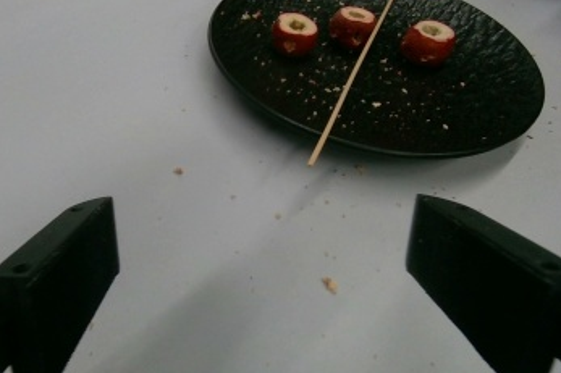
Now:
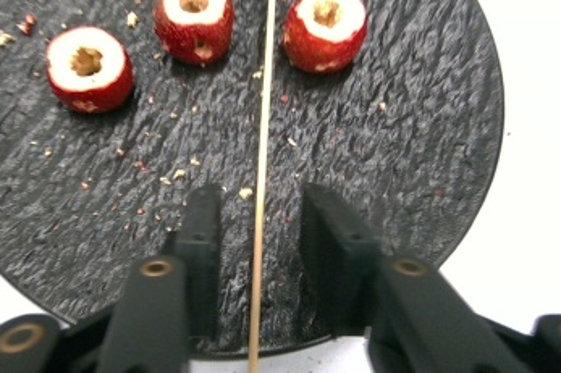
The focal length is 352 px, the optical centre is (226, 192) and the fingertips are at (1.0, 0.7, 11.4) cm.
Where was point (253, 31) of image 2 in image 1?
[381, 45]
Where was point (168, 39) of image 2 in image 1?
[340, 28]
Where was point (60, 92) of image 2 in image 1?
[280, 35]
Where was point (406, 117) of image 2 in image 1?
[478, 91]
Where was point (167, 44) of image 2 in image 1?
[337, 32]
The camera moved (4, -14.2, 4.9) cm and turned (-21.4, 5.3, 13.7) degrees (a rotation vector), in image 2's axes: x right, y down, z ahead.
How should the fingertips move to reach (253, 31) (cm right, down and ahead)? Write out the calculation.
Same point in image 1: (381, 45)
Lens distortion: small
With the camera's turn undone = (381, 45) rotated by (21.4, -5.3, -13.7) degrees = (316, -180)
Parallax in y = -180 - 31 = -211 px
Pixels from centre = -180 - 192 = -372 px
Depth = (focal length * move down - pixels from centre * move ahead) / parallax = (352 * (-14.2) - (-372) * 4.9) / (-211) = (-4998.4 - (-1822.8)) / (-211) = -3175.6 / (-211) = 15.1 cm
Right of the camera = (x - centre x) * depth / focal length = (253 - 226) * 15.1 / 352 = 1.2 cm
Down from the camera = (y - centre y) * depth / focal length = (31 - 192) * 15.1 / 352 = -6.9 cm
Offset = (right, down, depth) - fingertips = (1.2, -6.9, 15.1) - (1.0, 0.7, 11.4) = (0.2, -7.6, 3.7) cm
Between the fingers? no
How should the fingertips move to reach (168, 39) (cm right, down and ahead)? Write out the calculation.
Same point in image 1: (340, 28)
Lens distortion: small
With the camera's turn undone = (340, 28) rotated by (21.4, -5.3, -13.7) degrees = (263, -198)
Parallax in y = -198 - 39 = -237 px
Pixels from centre = -198 - 192 = -390 px
Depth = (focal length * move down - pixels from centre * move ahead) / parallax = (352 * (-14.2) - (-390) * 4.9) / (-237) = (-4998.4 - (-1911)) / (-237) = -3087.4 / (-237) = 13.0 cm
Right of the camera = (x - centre x) * depth / focal length = (168 - 226) * 13.0 / 352 = -2.1 cm
Down from the camera = (y - centre y) * depth / focal length = (39 - 192) * 13.0 / 352 = -5.7 cm
Offset = (right, down, depth) - fingertips = (-2.1, -5.7, 13.0) - (1.0, 0.7, 11.4) = (-3.1, -6.4, 1.6) cm
Between the fingers? no
